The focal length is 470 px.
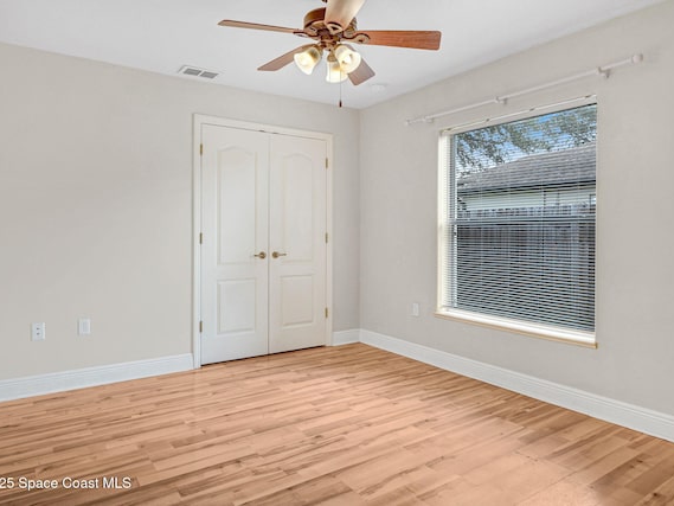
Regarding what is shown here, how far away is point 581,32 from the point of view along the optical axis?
3055mm

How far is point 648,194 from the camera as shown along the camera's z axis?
108 inches

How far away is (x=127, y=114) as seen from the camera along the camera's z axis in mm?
3854

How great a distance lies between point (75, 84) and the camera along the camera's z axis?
364 cm

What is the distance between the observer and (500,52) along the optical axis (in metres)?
3.47

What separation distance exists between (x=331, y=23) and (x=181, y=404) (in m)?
2.62

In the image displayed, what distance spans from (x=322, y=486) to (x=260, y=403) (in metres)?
1.21

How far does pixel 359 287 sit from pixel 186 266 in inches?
74.9

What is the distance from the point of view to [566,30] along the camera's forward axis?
307 centimetres

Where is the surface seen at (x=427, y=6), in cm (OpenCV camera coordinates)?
(54, -147, 278)

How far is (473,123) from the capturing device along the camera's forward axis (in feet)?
12.7

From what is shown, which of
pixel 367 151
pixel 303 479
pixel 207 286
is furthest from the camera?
pixel 367 151

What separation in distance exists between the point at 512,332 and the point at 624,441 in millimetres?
1056

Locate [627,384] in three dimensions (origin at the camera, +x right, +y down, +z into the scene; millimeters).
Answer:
(1789, 810, 2841)

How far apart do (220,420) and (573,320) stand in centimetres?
247

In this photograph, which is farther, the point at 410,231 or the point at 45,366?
the point at 410,231

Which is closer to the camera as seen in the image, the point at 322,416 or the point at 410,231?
the point at 322,416

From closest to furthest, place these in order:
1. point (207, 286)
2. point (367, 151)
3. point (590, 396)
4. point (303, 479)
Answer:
point (303, 479)
point (590, 396)
point (207, 286)
point (367, 151)

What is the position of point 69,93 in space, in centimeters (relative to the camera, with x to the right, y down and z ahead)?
(-203, -122, 362)

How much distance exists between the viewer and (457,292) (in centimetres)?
412

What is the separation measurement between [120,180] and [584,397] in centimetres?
380

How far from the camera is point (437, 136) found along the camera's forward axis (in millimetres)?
4172

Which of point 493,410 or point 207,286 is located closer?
point 493,410
